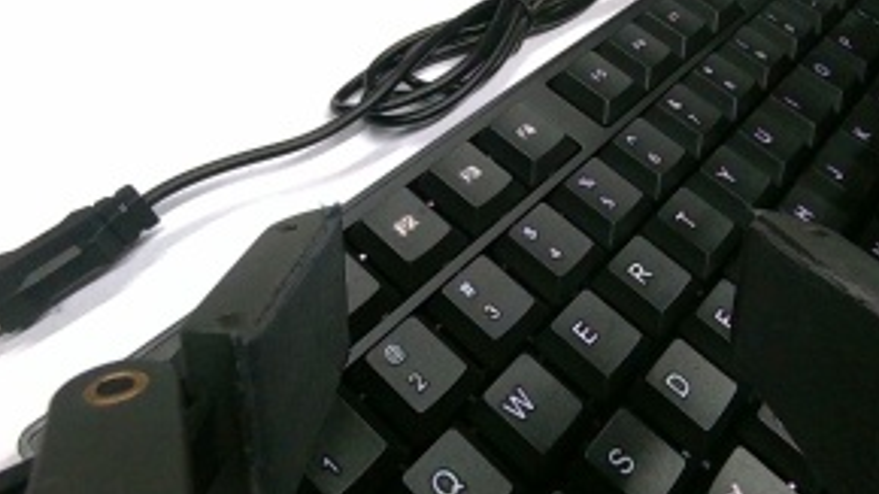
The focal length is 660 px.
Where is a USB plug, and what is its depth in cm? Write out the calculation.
Pixel: (37, 274)
Opposite edges: (15, 250), (51, 303)
Size in the image = √((51 - 15)² + (303 - 250)²) = 64 px
Physical size ≈ 1.2 cm
Distance from the camera = focal length · physical size / size in the image = 660 · 1.2 / 64 = 12.4 cm
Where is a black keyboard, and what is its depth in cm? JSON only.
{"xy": [553, 443], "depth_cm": 11.0}
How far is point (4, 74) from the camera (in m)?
0.17
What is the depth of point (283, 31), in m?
0.19
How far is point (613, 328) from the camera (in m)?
0.12
